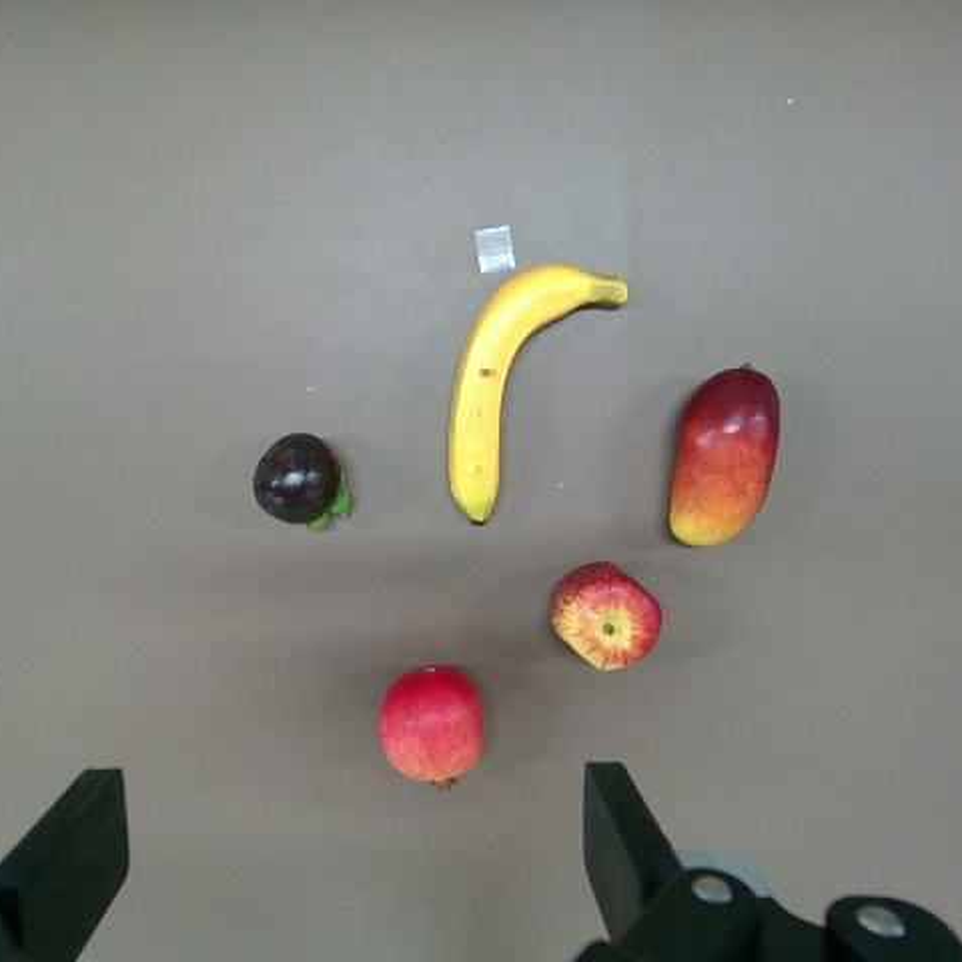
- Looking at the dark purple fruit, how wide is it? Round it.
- I'd say 6 centimeters.
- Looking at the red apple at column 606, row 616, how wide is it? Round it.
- I'd say 7 centimeters.
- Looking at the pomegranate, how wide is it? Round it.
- I'd say 7 centimeters.
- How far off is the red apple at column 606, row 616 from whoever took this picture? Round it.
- The red apple at column 606, row 616 sits about 51 centimeters away.
